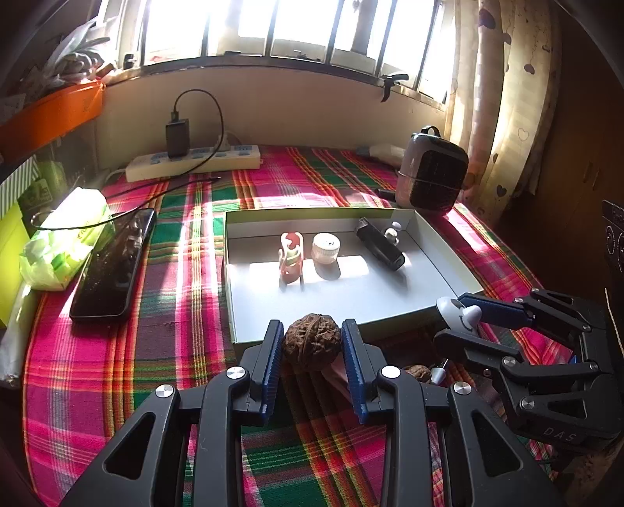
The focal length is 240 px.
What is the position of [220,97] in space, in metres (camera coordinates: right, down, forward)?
(-0.194, -0.354, 0.390)

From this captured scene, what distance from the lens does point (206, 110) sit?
0.398 metres

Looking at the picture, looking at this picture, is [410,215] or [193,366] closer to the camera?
[193,366]

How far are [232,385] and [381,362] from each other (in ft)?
0.183

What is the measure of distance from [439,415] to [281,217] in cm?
22.8

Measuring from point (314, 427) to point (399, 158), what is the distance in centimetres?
55.3

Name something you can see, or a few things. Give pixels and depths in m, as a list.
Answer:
- small white jar (325, 247): 0.235 m
- power strip (195, 162): 0.352 m
- small heater (433, 171): 0.315 m
- black phone (113, 265): 0.187 m
- plaid cloth (175, 312): 0.176 m
- brown walnut (312, 341): 0.106 m

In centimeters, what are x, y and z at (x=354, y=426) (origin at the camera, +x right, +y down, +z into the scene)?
(2.9, 11.1, 13.6)

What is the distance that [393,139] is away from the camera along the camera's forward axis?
1.921 ft

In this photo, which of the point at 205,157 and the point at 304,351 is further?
the point at 205,157

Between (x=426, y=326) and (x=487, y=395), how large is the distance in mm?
98

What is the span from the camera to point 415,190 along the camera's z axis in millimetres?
336

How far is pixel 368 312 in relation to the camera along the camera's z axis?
0.686 ft

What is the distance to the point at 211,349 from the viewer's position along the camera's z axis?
16.1 centimetres

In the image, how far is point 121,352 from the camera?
13.8 cm

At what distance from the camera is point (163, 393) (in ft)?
0.203

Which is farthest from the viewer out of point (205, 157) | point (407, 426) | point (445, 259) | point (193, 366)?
point (205, 157)

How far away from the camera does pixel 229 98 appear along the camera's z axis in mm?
400
